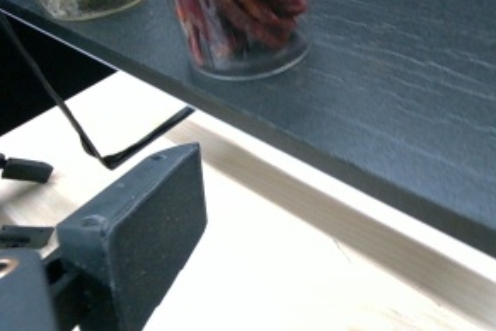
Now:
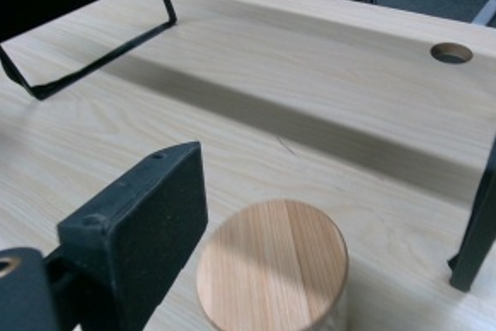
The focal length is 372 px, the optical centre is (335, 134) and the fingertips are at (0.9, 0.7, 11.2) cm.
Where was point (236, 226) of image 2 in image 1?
out of view
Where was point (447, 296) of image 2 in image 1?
out of view
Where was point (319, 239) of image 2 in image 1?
out of view
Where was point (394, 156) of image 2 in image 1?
[453, 276]
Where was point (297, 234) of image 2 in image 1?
out of view
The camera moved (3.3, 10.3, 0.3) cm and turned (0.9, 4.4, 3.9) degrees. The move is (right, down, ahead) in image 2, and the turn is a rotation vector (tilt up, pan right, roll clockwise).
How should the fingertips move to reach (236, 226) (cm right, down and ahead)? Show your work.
Match in image 1: out of view, so can't triangulate
Depth ≈ 17.7 cm
Right of the camera = (x - centre x) · depth / focal length = (236 - 335) · 17.7 / 372 = -4.7 cm
Down from the camera = (y - centre y) · depth / focal length = (226 - 134) · 17.7 / 372 = 4.4 cm
From the fingertips = (right, down, depth) - fingertips = (-4.7, 4.4, 17.7) - (0.9, 0.7, 11.2) = (-5.6, 3.7, 6.5) cm
Between the fingers? no
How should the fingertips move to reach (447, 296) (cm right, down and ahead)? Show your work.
Match in image 1: out of view, so can't triangulate
Depth ≈ 23.4 cm
Right of the camera = (x - centre x) · depth / focal length = (447 - 335) · 23.4 / 372 = 7.0 cm
Down from the camera = (y - centre y) · depth / focal length = (296 - 134) · 23.4 / 372 = 10.2 cm
From the fingertips = (right, down, depth) - fingertips = (7.0, 10.2, 23.4) - (0.9, 0.7, 11.2) = (6.1, 9.5, 12.2) cm
Between the fingers? no
